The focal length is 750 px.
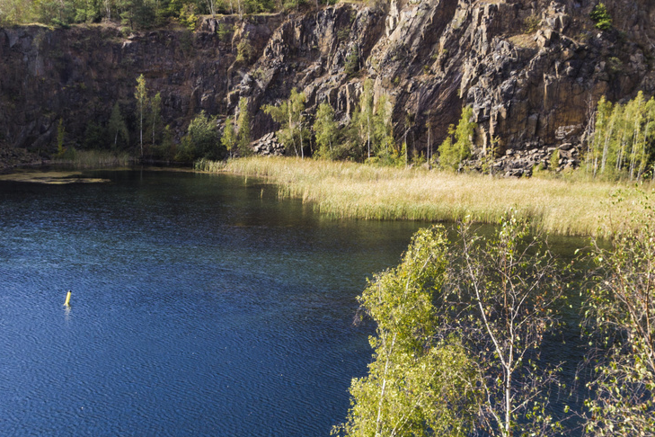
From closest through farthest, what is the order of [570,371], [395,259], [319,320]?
[570,371]
[319,320]
[395,259]

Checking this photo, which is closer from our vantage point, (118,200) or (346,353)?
(346,353)

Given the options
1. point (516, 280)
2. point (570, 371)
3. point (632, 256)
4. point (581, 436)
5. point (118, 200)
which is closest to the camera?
point (632, 256)

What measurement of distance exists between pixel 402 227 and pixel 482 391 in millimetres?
41344

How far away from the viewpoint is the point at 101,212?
67.1 m

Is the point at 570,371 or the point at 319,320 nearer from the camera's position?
the point at 570,371

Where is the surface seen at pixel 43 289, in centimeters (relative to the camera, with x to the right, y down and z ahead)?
(-1630, 407, 4260)

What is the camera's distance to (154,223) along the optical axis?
62.3m

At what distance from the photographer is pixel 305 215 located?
66.4m

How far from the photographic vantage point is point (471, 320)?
70.1 feet

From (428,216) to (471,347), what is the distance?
42.5 m

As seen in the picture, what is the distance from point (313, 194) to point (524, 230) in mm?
57425

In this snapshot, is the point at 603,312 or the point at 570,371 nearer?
the point at 603,312

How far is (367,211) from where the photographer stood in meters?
65.7

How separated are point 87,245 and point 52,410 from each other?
91.3 feet

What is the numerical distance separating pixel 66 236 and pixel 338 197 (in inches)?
964

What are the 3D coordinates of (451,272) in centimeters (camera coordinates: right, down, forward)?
(357, 156, 2181)

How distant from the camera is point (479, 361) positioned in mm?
20363

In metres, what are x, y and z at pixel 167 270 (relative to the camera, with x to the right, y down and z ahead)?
(-10.14, 3.30, 47.26)

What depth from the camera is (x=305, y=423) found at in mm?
26357

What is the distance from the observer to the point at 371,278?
134ft

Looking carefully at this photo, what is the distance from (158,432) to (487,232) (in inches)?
1316

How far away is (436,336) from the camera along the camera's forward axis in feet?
64.0
